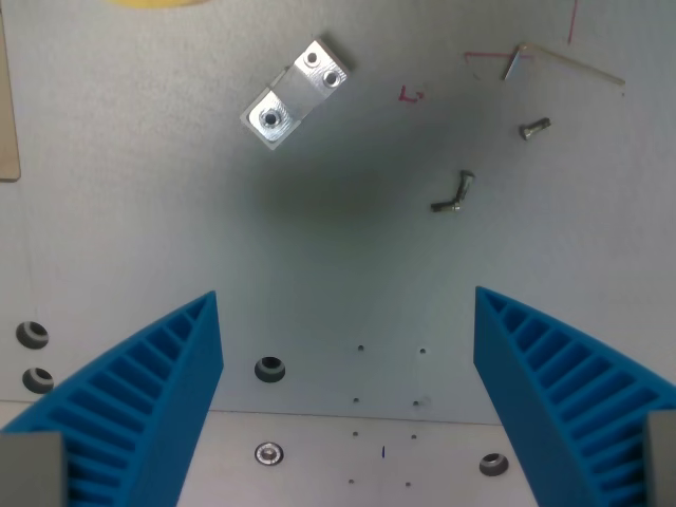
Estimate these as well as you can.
the pale grey metal work plate at (x=349, y=254) / the tan wooden strip at (x=8, y=116) distance - 18.3 cm.
farther item, the point at (x=19, y=245) vs the point at (x=306, y=67) - The point at (x=19, y=245).
the tan wooden strip at (x=8, y=116) distance to camera - 31.6 cm.
the pale grey metal work plate at (x=349, y=254) camera distance - 35.1 cm.
distance from camera to the point at (x=391, y=413) - 39.4 cm.
the point at (x=438, y=245) camera range - 35.0 cm.
